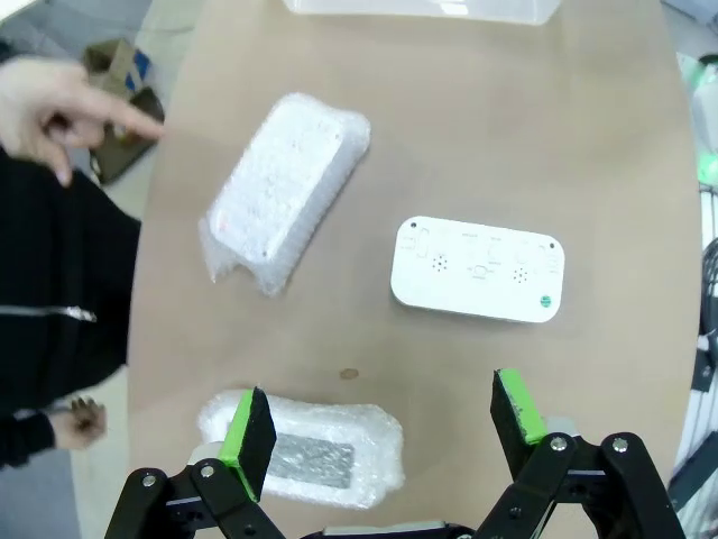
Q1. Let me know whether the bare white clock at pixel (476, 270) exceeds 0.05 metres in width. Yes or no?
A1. yes

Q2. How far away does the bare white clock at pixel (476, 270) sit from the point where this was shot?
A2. 11.9 inches

